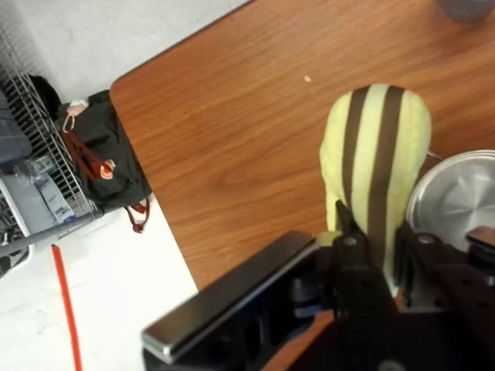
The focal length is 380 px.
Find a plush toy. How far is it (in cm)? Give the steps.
Location: (375, 146)
Edges: (322, 173), (410, 194)
Apparent span = √((410 - 322)² + (194 - 173)²) = 90 px
Real span ≈ 3.9 cm
Depth = focal length × real span / apparent span = 380 × 3.9 / 90 = 16.5 cm
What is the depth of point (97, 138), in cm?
113.5
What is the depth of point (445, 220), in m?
0.27
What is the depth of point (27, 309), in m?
1.59
